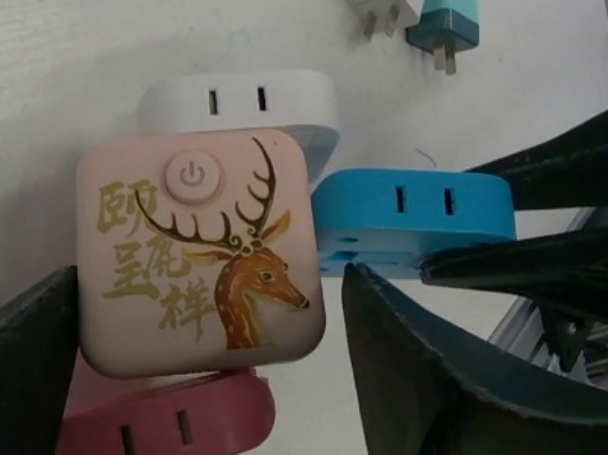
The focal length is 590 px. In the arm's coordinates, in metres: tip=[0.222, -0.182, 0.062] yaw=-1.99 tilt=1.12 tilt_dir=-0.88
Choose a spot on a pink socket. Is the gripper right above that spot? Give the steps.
Pink socket: pixel (200, 254)
Spot straight below the gripper: (215, 272)
Gap right in the picture ~ -0.012 m
Gap up in the picture ~ 0.005 m
Picture right, in the arm's axes = (cos(yaw), sin(yaw)) = (cos(-1.99), sin(-1.99)) = (-0.407, -0.913)
Picture up, in the arm's axes = (-sin(yaw), cos(yaw)) = (0.913, -0.407)
Move = gap right * picture right + gap up * picture up = -0.012 * (-0.407, -0.913) + 0.005 * (0.913, -0.407) = (0.009, 0.009) m
Target = tip + move = (0.222, -0.182) + (0.009, 0.009) = (0.231, -0.173) m
Distance to move = sqrt(0.009**2 + 0.009**2) = 0.013 m
Lined up (within 0.02 m)? 0.013 < 0.02, so yes
